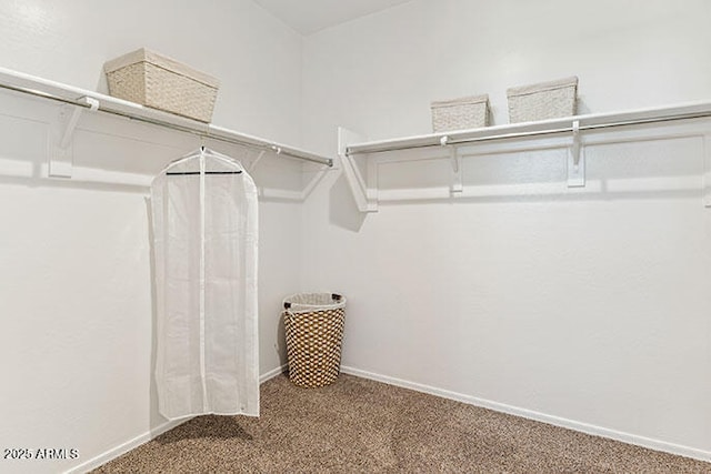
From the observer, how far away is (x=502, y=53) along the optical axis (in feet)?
7.09

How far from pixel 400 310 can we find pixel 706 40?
195 cm

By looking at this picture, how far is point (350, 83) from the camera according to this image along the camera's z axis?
2662 mm

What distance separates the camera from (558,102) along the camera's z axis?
1.84 metres

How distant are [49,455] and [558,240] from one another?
2399 mm

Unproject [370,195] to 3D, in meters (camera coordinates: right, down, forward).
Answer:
(0.10, -0.26, 2.58)

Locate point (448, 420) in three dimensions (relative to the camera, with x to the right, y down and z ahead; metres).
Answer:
(0.48, 0.95, 2.08)

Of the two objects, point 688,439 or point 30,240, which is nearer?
point 30,240

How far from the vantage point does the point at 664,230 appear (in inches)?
71.2

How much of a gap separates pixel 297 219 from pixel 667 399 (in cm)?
226

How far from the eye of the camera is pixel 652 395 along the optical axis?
1.84 m

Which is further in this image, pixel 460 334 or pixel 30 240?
pixel 460 334

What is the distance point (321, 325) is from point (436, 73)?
5.39ft

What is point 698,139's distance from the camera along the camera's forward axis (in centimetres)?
174

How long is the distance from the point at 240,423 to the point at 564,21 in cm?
257

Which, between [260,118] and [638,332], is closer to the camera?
[638,332]

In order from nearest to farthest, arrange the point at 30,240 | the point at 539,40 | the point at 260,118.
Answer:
the point at 30,240, the point at 539,40, the point at 260,118

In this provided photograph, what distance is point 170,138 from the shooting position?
197cm

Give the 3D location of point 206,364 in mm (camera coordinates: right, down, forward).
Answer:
(-696, 596, 1871)

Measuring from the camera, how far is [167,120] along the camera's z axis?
1707 millimetres

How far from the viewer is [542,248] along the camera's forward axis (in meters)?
2.07

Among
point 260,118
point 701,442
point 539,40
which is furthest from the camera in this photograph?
point 260,118

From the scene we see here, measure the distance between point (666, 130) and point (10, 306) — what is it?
2.74 meters
